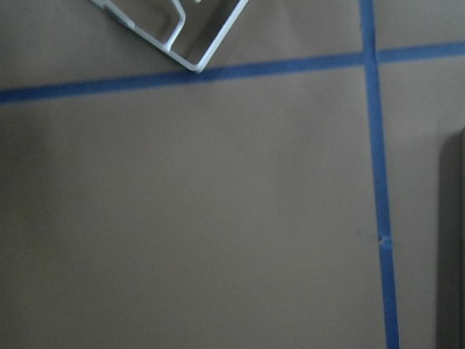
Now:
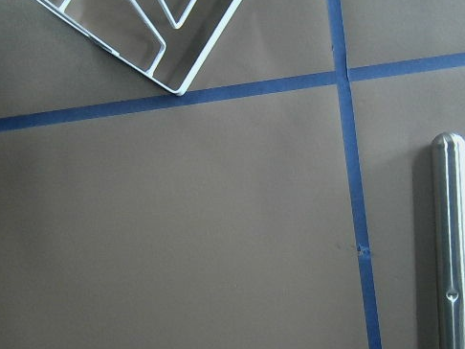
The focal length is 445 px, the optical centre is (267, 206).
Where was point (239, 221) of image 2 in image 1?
[257, 207]
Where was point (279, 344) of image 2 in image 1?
[294, 335]
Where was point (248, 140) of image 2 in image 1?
[269, 122]
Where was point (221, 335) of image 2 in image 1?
[235, 323]
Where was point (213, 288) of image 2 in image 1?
[228, 275]
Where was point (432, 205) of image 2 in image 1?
[459, 196]
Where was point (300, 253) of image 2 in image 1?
[320, 242]
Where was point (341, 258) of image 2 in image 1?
[361, 248]
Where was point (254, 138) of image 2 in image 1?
[275, 120]
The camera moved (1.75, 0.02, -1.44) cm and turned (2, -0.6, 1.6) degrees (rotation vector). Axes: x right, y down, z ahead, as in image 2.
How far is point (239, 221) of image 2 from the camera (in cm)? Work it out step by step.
In image 1: (257, 207)
Lens distortion: small
Without the rotation = (257, 207) rotated by (-2, 0.6, -1.6) degrees = (262, 223)
Shift in x = 262 - 239 = 23 px
Pixels from centre = 262 - 267 = -5 px
Depth = (focal length × move right - pixels from centre × move ahead) / shift = (445 × 1.75 - (-5) × (-1.44)) / 23 = (778.75 - 7.2) / 23 = 771.55 / 23 = 33.5 cm
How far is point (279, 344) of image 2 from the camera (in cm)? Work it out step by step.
In image 1: (294, 335)
Lens distortion: small
Without the rotation = (294, 335) rotated by (-2, 0.6, -1.6) degrees = (303, 351)
Shift in x = 303 - 279 = 24 px
Pixels from centre = 303 - 267 = 36 px
Depth = (focal length × move right - pixels from centre × move ahead) / shift = (445 × 1.75 - 36 × (-1.44)) / 24 = (778.75 - (-51.84)) / 24 = 830.59 / 24 = 34.6 cm
